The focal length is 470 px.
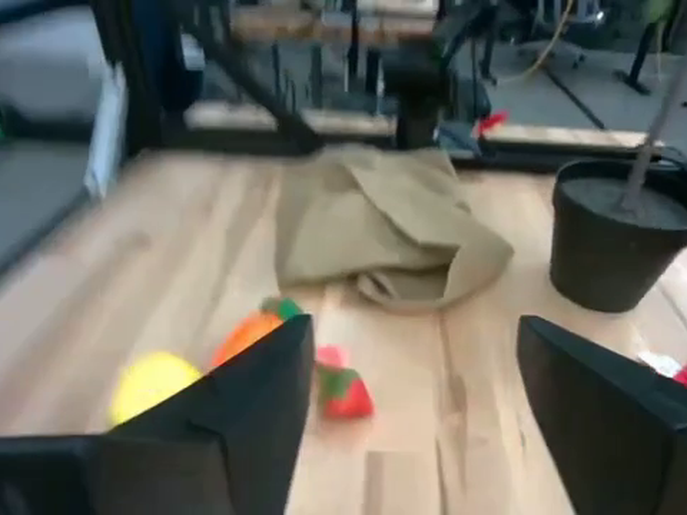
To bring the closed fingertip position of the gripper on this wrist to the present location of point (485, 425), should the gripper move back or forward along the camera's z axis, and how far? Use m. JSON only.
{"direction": "forward", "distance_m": 0.191}

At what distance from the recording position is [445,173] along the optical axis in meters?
0.55

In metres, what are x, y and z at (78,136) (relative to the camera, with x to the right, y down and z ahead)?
(-0.357, -0.164, 0.659)

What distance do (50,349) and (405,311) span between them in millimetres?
267

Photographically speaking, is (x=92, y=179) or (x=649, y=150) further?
(x=92, y=179)

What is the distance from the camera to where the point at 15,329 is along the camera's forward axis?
1.230 ft

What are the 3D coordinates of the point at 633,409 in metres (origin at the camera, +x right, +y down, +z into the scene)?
(0.042, 0.022, 0.063)

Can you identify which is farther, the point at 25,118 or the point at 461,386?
the point at 25,118

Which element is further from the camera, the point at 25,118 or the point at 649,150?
the point at 25,118

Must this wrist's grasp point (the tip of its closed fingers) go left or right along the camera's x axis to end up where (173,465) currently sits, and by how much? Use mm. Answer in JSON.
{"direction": "left", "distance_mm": 37}

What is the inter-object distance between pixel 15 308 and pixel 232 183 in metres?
0.26

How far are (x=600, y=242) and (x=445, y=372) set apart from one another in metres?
0.15

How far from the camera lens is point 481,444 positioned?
0.943ft

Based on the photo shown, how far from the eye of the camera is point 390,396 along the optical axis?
319 mm

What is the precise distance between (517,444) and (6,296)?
1.359 ft

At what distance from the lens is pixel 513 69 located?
4177 millimetres

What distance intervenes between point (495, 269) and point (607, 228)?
0.11 metres

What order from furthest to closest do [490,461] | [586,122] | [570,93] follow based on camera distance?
1. [570,93]
2. [586,122]
3. [490,461]

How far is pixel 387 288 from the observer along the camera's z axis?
39.5 centimetres

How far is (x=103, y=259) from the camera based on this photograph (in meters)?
0.45

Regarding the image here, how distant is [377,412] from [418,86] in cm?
40.3

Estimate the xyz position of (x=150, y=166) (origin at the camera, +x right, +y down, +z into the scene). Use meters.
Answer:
(-0.240, -0.114, 0.606)

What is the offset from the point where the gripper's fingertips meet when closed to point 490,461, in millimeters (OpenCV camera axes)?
(70, 107, 171)

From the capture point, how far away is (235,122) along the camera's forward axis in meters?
0.70

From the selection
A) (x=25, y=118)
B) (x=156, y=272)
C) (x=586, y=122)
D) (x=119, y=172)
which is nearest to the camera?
(x=156, y=272)

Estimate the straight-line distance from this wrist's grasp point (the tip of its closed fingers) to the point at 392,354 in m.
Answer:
0.25

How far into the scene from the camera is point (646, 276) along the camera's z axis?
0.35 m
